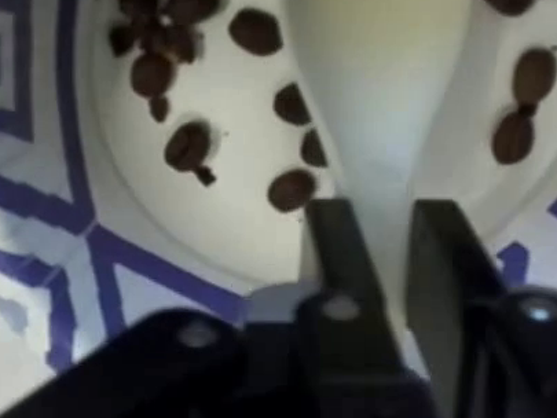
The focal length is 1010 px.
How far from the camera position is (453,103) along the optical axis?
19.7 cm

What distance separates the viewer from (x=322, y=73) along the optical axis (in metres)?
0.189

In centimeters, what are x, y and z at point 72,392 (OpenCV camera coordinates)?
(-2.2, 2.0, 10.8)

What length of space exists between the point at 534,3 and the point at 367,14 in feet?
0.100

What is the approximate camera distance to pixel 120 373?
112 mm

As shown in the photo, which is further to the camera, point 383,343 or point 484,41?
point 484,41

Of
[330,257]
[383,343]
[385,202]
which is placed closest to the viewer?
[383,343]

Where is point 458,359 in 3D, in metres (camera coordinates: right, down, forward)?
(0.024, 0.021, 0.142)

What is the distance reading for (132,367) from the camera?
0.370 feet

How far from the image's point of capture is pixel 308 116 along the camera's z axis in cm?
19.4

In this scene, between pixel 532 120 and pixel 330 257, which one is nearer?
pixel 330 257

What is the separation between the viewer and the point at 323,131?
191 millimetres

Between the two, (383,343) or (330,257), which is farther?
(330,257)

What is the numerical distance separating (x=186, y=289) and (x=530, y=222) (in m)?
0.069

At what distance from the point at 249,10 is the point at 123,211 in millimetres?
44

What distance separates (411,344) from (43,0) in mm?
83

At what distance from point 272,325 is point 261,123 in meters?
0.068

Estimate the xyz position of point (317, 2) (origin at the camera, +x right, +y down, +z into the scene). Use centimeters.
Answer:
(0.7, -3.8, 18.5)

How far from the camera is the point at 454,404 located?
14.4 cm

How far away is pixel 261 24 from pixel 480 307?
75 millimetres

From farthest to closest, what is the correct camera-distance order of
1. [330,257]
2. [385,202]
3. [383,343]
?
[385,202], [330,257], [383,343]

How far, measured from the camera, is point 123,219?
0.618 ft

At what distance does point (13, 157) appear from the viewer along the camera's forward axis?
0.164m
